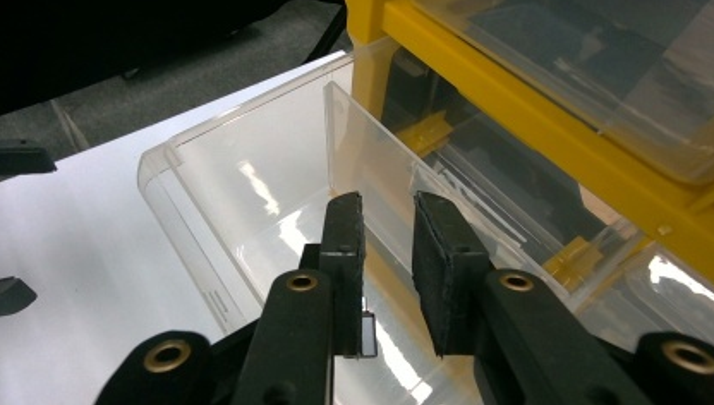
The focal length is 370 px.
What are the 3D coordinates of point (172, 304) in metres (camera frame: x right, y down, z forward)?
(-0.141, 0.078, 0.285)

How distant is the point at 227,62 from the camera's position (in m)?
1.355

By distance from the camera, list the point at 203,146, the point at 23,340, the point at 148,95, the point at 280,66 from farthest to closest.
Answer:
the point at 280,66
the point at 148,95
the point at 23,340
the point at 203,146

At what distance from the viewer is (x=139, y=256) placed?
0.305m

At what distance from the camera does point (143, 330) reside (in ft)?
0.895

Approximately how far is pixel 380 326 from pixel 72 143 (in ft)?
3.997

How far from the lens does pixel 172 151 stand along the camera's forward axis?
12.1 cm

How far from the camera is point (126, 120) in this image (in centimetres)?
116.5

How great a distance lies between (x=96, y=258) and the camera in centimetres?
30.2

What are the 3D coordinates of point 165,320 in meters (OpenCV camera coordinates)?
(-0.143, 0.088, 0.278)

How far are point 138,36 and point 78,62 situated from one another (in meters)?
0.185

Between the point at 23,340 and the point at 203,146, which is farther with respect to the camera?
the point at 23,340

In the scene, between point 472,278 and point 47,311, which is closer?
point 472,278

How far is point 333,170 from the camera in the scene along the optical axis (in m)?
0.192

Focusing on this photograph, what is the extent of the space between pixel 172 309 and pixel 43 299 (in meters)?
0.098

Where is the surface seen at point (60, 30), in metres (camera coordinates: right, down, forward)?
(-0.803, -0.469, 1.001)

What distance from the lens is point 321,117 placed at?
6.54 inches

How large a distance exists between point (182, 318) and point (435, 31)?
262 mm

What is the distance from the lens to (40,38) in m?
0.986

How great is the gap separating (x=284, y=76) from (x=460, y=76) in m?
0.356

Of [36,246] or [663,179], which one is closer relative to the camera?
[663,179]

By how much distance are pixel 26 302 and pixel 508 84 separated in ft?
0.813

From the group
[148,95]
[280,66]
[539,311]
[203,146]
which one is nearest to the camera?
[539,311]
